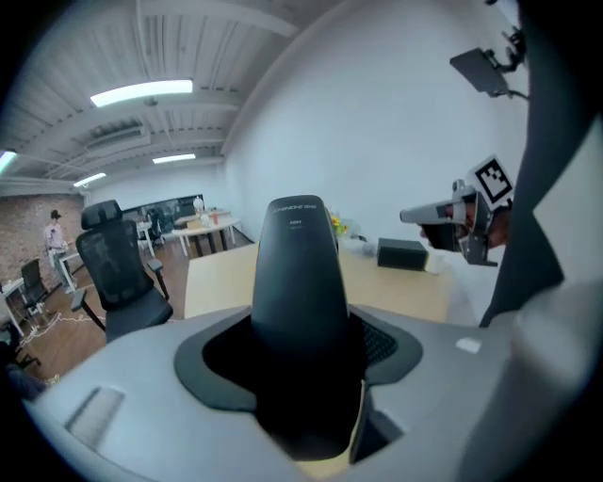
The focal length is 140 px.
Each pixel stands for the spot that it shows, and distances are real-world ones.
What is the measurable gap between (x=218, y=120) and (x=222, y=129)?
0.599m

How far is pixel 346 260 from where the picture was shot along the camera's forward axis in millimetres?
671

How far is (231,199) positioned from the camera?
13.305ft

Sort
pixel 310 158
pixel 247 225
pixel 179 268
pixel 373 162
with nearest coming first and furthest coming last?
1. pixel 373 162
2. pixel 310 158
3. pixel 179 268
4. pixel 247 225

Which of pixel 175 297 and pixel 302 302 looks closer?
pixel 302 302

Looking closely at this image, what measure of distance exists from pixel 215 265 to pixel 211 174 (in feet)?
17.104

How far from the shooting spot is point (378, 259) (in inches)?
22.56

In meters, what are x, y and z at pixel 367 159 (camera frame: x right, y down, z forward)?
(0.397, -0.484, 0.748)

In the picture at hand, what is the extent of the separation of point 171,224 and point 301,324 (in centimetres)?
593.6

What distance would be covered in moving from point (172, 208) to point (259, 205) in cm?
394.1

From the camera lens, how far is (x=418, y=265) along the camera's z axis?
50.0cm

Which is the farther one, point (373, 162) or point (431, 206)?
point (373, 162)

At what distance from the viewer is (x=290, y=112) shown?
1161 millimetres

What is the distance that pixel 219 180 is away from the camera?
14.969 feet

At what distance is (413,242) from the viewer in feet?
1.884

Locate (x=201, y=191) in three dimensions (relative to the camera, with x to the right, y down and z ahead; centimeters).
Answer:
(-357.5, -170.3, 428.2)

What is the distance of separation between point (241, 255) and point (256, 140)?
1.999 m

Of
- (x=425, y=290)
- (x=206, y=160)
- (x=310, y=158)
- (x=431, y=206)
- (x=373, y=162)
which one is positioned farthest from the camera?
(x=206, y=160)

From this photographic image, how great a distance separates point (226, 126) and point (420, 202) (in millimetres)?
4475

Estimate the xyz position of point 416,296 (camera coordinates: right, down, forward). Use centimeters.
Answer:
(38.5, 19.1, 38.3)

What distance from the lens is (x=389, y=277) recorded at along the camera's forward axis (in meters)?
0.503

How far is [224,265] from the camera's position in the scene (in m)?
0.682

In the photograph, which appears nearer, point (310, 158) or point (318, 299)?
point (318, 299)
